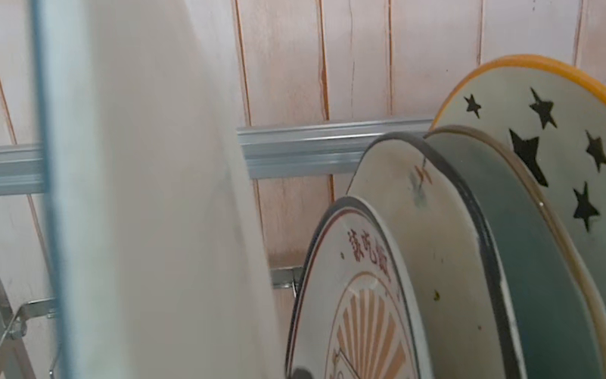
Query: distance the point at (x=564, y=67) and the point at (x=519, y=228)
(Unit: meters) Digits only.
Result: 0.057
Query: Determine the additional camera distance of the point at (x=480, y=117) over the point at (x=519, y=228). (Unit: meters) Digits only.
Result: 0.089
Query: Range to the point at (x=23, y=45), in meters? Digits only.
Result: 0.392
